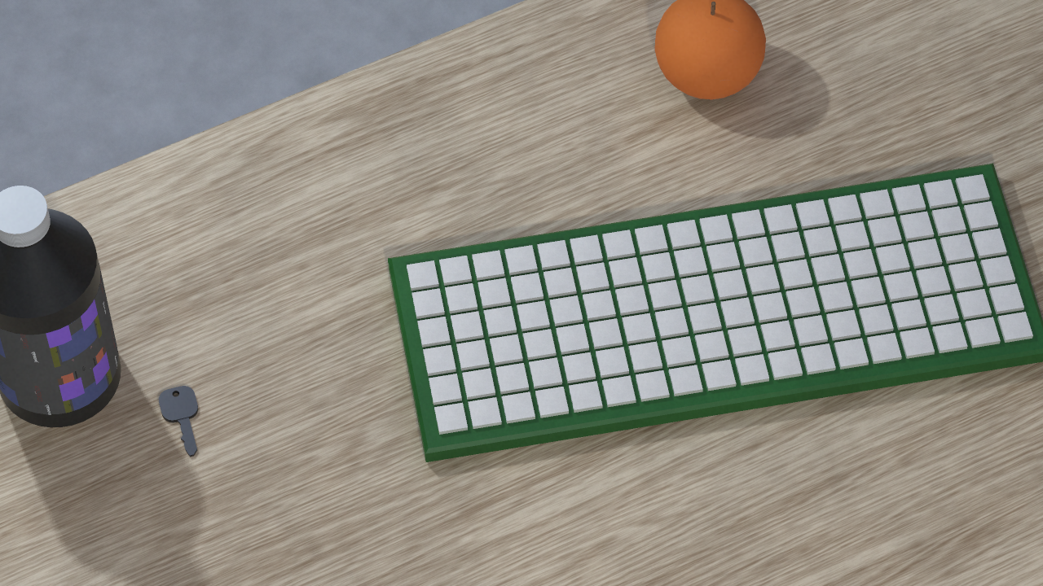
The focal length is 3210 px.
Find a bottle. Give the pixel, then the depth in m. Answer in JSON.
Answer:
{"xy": [52, 316], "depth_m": 1.698}

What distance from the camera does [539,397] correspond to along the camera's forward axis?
5.858ft

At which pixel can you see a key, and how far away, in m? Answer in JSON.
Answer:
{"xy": [181, 413], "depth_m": 1.797}

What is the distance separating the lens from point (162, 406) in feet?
5.903

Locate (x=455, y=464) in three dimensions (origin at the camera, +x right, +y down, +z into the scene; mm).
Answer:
(-37, 95, 1783)

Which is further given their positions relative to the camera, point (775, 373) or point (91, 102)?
point (91, 102)

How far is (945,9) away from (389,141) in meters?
0.349

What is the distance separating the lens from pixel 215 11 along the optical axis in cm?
311.5

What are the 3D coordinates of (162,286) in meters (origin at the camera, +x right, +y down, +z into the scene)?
(-0.206, -0.004, 1.844)

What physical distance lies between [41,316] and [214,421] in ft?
0.473

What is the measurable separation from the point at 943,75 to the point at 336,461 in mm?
442

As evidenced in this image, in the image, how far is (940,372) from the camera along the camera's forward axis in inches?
70.96

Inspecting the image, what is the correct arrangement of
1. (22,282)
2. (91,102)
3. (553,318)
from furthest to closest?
(91,102)
(553,318)
(22,282)

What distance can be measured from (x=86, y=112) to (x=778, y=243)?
1346 millimetres

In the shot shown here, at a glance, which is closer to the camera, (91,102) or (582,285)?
(582,285)

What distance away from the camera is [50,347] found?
5.652 feet

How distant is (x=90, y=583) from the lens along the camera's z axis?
5.725 feet

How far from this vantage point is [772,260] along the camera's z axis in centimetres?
183.6

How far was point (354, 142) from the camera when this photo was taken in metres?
1.896
